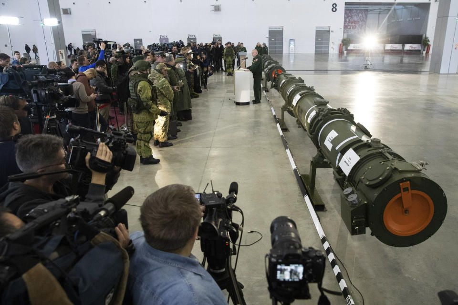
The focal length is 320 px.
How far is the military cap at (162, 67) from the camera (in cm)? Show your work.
Opposite edges: (156, 67), (167, 67)
Physical span ≈ 20.8 cm
Apparent span = 167 − 156 = 11 px
Distance from the camera = focal length × physical span ÷ apparent span = 320 × 20.8 ÷ 11 = 605.1 cm
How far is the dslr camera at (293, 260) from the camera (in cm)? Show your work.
Opposite edges: (280, 216), (290, 304)
Physical span ≈ 32.5 cm
Apparent span = √((290 − 280)² + (304 − 216)²) = 89 px
Distance from the camera = focal length × physical span ÷ apparent span = 320 × 32.5 ÷ 89 = 116.9 cm
